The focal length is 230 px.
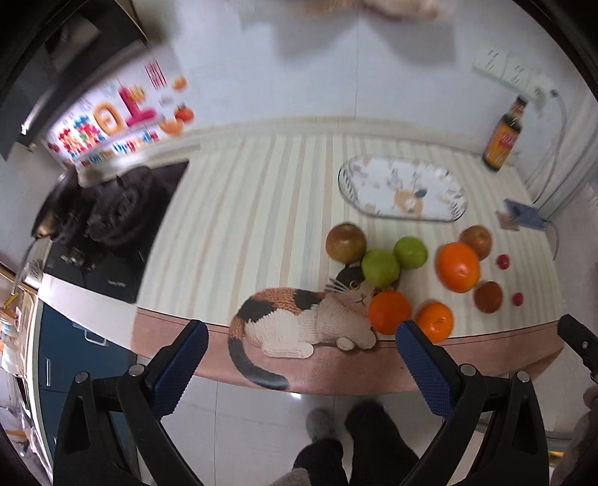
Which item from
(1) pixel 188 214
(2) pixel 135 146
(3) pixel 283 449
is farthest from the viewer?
(3) pixel 283 449

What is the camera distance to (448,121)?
1.345ft

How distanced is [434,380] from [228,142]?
641 millimetres

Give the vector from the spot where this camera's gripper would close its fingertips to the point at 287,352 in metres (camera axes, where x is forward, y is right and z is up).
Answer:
(0.182, -0.020, -0.109)

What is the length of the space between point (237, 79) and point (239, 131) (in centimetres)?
15.2

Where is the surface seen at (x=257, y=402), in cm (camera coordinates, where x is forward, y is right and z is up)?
(92.9, -20.9, -71.8)

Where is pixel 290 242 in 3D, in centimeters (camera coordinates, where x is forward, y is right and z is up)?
(39.3, -1.8, 2.0)

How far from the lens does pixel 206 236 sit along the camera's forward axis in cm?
41.6

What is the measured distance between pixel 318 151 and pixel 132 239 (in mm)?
485

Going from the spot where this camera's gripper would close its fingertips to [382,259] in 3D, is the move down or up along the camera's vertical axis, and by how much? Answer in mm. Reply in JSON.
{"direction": "up", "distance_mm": 27}

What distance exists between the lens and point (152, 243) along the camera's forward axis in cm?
42.5

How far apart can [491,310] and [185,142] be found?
0.806 meters

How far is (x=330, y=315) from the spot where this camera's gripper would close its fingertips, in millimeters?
213

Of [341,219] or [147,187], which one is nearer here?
[341,219]

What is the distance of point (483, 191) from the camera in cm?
40.2

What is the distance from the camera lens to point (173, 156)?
1.831 ft

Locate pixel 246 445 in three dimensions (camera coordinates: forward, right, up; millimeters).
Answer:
(826, -275, -961)

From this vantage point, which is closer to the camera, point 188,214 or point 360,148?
point 188,214

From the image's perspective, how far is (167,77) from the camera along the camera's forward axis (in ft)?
1.163

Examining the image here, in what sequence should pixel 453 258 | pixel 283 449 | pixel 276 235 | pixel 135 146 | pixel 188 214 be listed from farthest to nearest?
pixel 283 449
pixel 135 146
pixel 188 214
pixel 276 235
pixel 453 258

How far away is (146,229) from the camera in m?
0.443

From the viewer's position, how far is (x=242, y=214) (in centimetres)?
42.9

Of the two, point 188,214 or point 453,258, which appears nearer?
point 453,258

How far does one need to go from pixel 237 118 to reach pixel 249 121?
33mm

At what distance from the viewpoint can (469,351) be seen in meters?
0.272

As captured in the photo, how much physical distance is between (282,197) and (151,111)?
471 millimetres

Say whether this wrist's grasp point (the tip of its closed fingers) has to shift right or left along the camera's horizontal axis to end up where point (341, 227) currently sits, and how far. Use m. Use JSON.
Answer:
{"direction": "right", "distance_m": 0.060}
